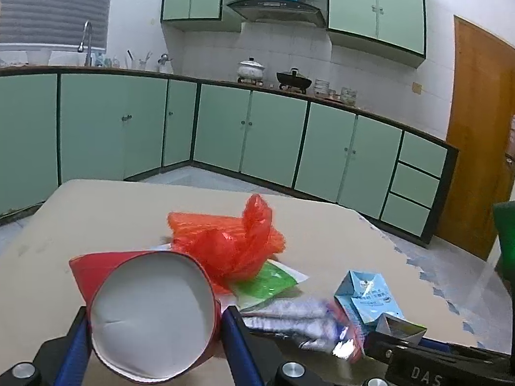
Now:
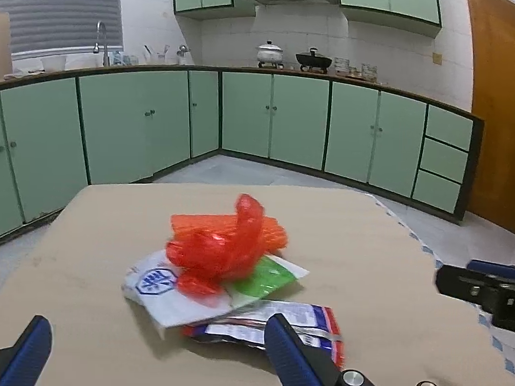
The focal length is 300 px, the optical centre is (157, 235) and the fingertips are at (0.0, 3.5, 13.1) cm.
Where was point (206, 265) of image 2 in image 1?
[216, 263]
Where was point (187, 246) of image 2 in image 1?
[195, 244]
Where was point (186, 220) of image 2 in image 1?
[186, 218]
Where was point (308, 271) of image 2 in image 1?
[307, 276]
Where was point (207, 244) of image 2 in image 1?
[219, 242]
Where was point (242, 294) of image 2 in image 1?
[247, 295]
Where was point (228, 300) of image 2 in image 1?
[235, 300]
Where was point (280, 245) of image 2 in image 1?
[278, 250]
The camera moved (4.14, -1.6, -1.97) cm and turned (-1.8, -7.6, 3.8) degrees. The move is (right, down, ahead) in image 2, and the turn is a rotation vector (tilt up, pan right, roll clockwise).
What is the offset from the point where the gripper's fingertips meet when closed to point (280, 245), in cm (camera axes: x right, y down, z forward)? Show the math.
In image 1: (278, 250)
Lens distortion: small
Corrected for the turn = (278, 250) rotated by (1.8, 7.6, -3.8) degrees = (328, 231)
Shift in x = 328 − 280 = 48 px
Pixels from centre = 328 − 157 = 171 px
Depth = (focal length × move right − pixels from centre × move ahead) ÷ shift = (300 × 4.14 − 171 × (-1.97)) ÷ 48 = (1242 − (-336.87)) ÷ 48 = 1578.87 ÷ 48 = 32.9 cm
Right of the camera ≈ 14.3 cm
Down from the camera ≈ 1.2 cm
Offset = (right, down, depth) − fingertips = (14.3, 1.2, 32.9) − (0.0, 3.5, 13.1) = (14.3, -2.3, 19.8) cm
Between the fingers? no
